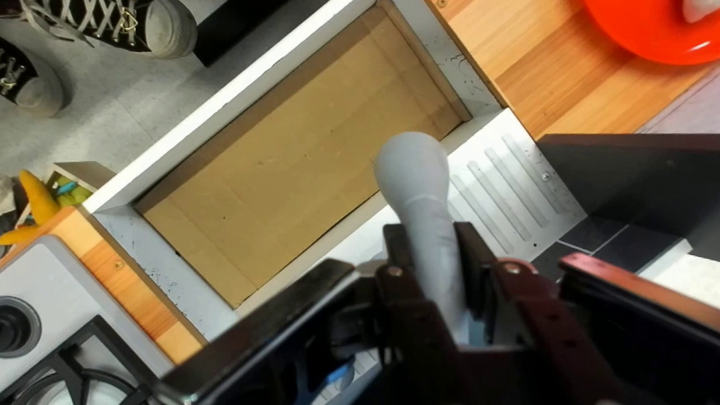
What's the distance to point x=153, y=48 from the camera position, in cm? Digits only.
63.9
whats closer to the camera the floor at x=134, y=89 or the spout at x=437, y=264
spout
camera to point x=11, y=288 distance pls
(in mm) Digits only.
322
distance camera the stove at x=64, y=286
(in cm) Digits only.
32.6
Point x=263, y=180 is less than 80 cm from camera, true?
yep
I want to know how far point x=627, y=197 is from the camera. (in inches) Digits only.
11.8
